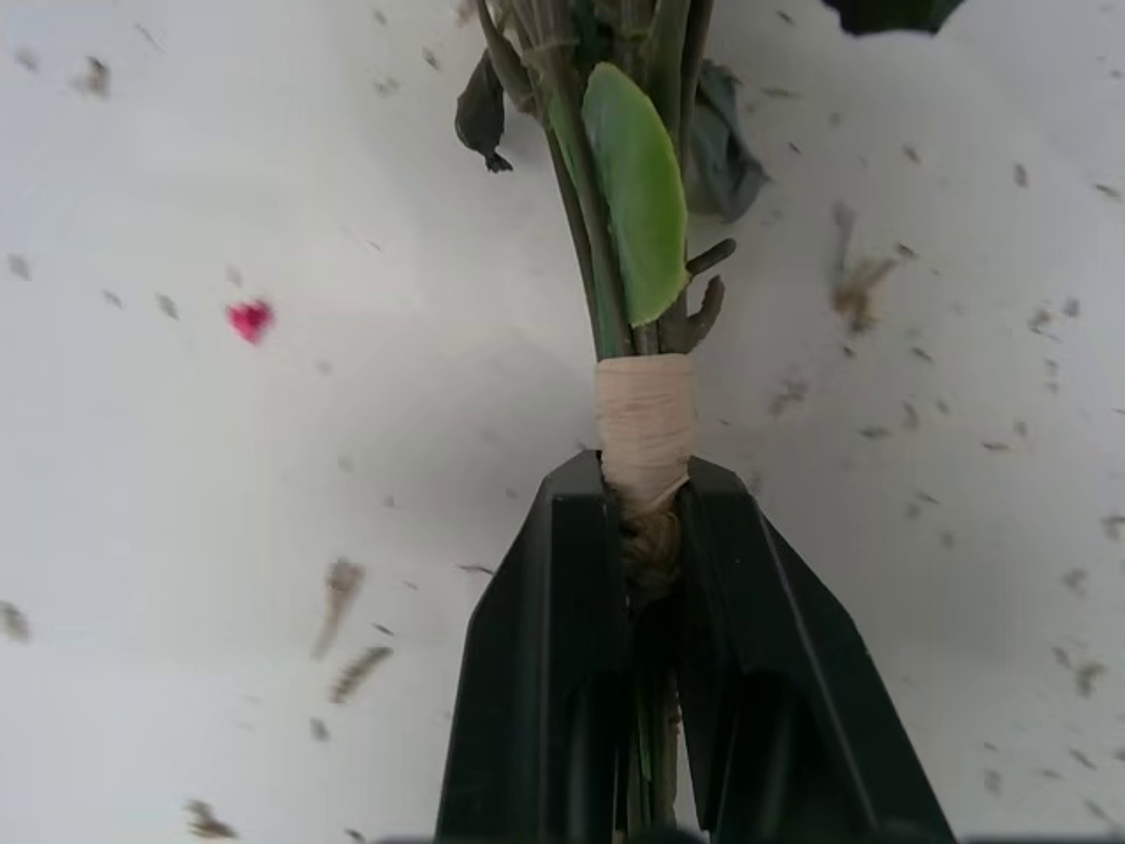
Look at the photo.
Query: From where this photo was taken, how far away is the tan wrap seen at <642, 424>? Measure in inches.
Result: approximately 3.3in
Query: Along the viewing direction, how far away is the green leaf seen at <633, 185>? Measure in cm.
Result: approximately 8.0cm
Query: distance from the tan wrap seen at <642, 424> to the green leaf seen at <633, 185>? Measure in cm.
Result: approximately 2.8cm
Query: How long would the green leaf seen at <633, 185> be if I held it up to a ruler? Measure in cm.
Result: approximately 2.9cm
